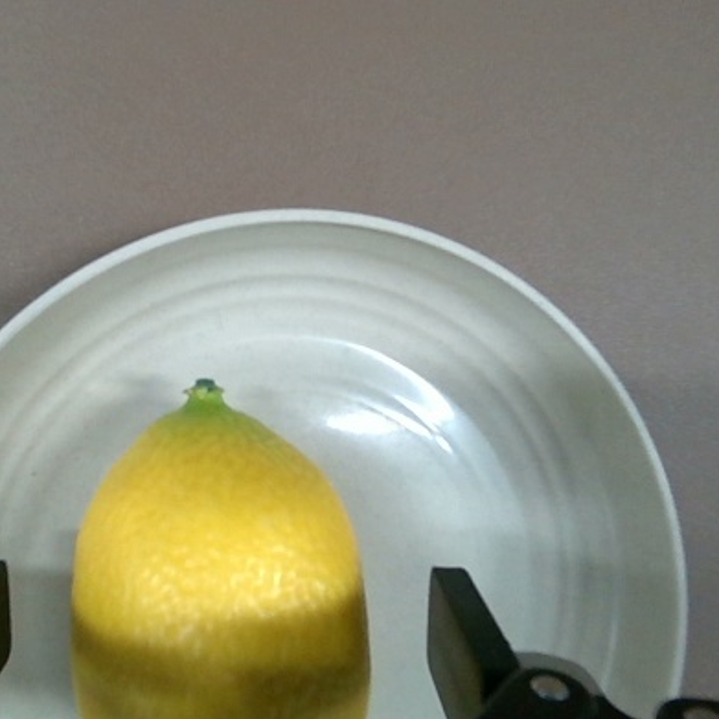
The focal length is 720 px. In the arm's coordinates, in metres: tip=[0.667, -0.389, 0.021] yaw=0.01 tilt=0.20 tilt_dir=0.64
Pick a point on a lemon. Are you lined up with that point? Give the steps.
Lemon: pixel (221, 565)
Going straight down, the gripper lands at: (220, 601)
Offset right in the picture: about -0.004 m
Offset up in the picture: about 0.020 m
Picture right, in the arm's axes = (cos(yaw), sin(yaw)) = (cos(0.01), sin(0.01)) = (1.000, 0.010)
Picture up, in the arm's axes = (-sin(yaw), cos(yaw)) = (-0.010, 1.000)
Move = offset right * picture right + offset up * picture up = -0.004 * (1.000, 0.010) + 0.020 * (-0.010, 1.000) = (-0.004, 0.020) m
Target = tip + move = (0.667, -0.389) + (-0.004, 0.020) = (0.663, -0.369) m
Length of the move = sqrt((-0.004)^2 + 0.020^2) = 0.02040 m
Lined up (within 0.02 m)? 0.02040 >= 0.02, so no
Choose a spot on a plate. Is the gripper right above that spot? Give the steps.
Plate: pixel (499, 471)
Going straight down, the gripper lands at: (220, 601)
Offset right in the picture: about 0.073 m
Offset up in the picture: about 0.025 m
Picture right, in the arm's axes = (cos(yaw), sin(yaw)) = (cos(0.01), sin(0.01)) = (1.000, 0.010)
Picture up, in the arm's axes = (-sin(yaw), cos(yaw)) = (-0.010, 1.000)
Move = offset right * picture right + offset up * picture up = 0.073 * (1.000, 0.010) + 0.025 * (-0.010, 1.000) = (0.073, 0.026) m
Target = tip + move = (0.667, -0.389) + (0.073, 0.026) = (0.740, -0.363) m
Length of the move = sqrt(0.073^2 + 0.026^2) = 0.077 m
Lined up (within 0.02 m)? 0.077 >= 0.02, so no
